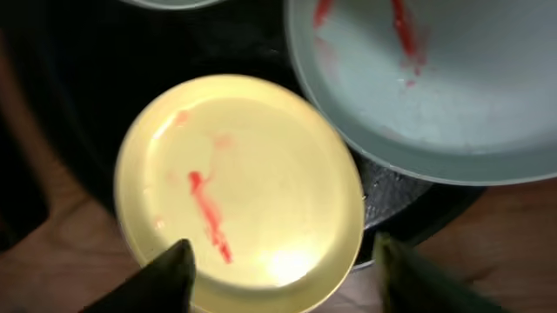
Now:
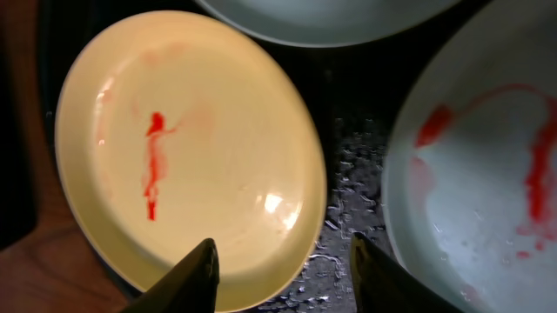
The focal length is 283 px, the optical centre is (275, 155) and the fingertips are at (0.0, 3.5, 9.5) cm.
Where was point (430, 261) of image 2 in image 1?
[352, 117]
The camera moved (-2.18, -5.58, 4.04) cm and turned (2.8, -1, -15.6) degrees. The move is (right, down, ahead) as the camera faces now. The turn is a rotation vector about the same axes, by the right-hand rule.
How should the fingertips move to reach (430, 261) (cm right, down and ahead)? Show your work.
Same point in image 1: (352, 117)
Lens distortion: small
Without the rotation = (352, 117) rotated by (-2.8, 1, 15.6) degrees = (363, 153)
Parallax in y = 153 - 261 = -108 px
Pixels from centre = 153 - 155 = -2 px
Depth = (focal length * move down - pixels from centre * move ahead) / parallax = (283 * (-5.58) - (-2) * 4.04) / (-108) = (-1579.14 - (-8.08)) / (-108) = -1571.06 / (-108) = 14.5 cm
Right of the camera = (x - centre x) * depth / focal length = (430 - 275) * 14.5 / 283 = 7.9 cm
Down from the camera = (y - centre y) * depth / focal length = (261 - 155) * 14.5 / 283 = 5.4 cm
Offset = (right, down, depth) - fingertips = (7.9, 5.4, 14.5) - (0.0, 3.5, 9.5) = (7.9, 1.9, 5.0) cm
Between the fingers? no
